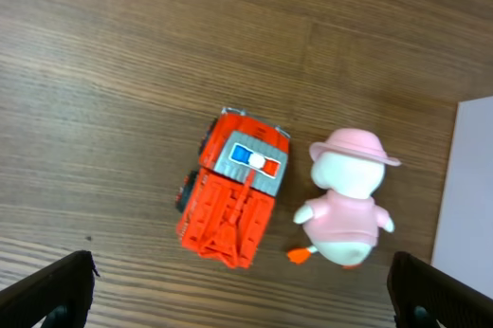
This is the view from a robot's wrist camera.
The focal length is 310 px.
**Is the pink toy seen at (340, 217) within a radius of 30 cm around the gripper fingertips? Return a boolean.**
True

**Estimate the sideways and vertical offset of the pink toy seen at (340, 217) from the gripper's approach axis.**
Right: 7.1 cm and down: 6.3 cm

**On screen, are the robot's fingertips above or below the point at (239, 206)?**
Below

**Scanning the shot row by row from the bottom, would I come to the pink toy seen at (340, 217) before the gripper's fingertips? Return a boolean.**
False

